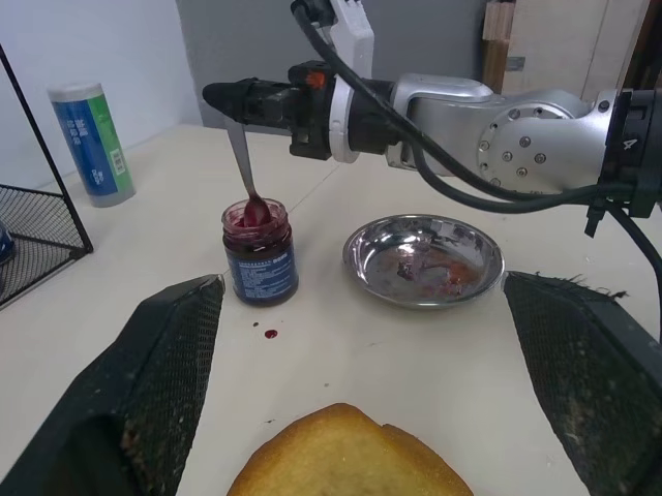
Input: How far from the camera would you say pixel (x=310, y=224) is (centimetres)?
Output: 45.9
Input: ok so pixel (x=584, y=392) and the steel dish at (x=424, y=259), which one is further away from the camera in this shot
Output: steel dish at (x=424, y=259)
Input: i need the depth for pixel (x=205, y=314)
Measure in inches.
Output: 3.4
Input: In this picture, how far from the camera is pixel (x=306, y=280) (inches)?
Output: 14.8
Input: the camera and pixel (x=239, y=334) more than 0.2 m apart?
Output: yes
